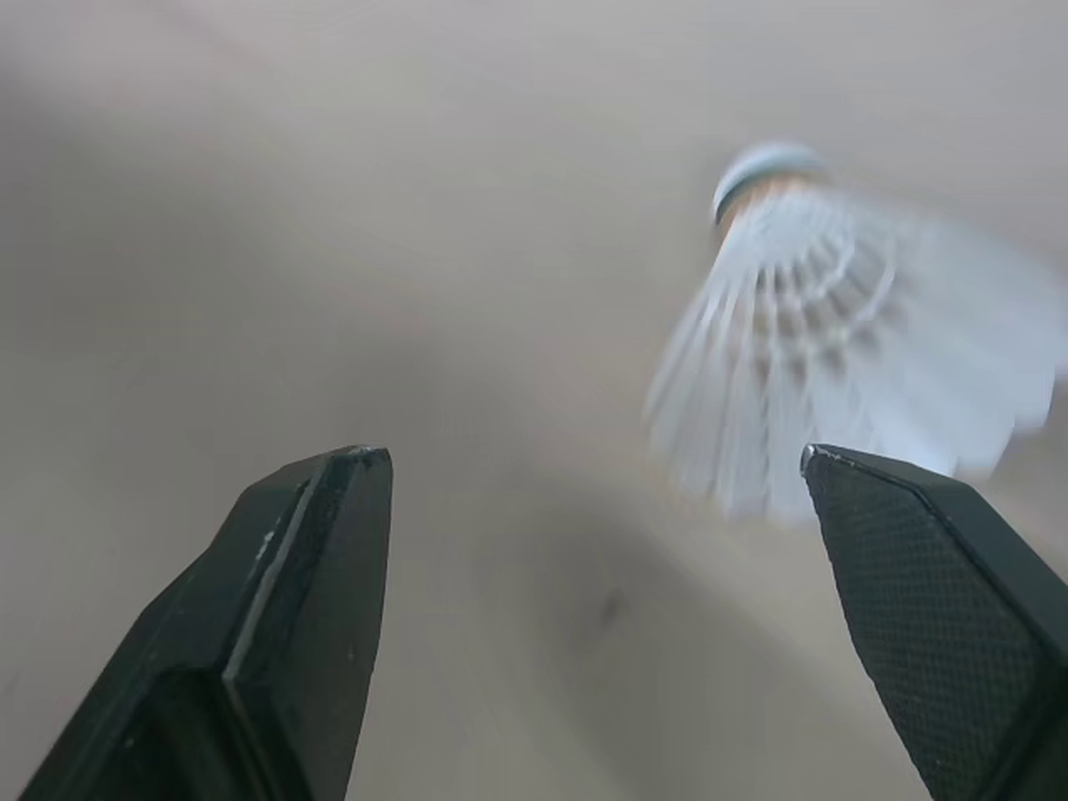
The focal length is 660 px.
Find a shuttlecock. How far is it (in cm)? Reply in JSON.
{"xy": [850, 367], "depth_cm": 14.9}
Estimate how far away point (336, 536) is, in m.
0.072
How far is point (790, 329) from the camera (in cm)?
15.4
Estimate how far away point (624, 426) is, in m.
0.136
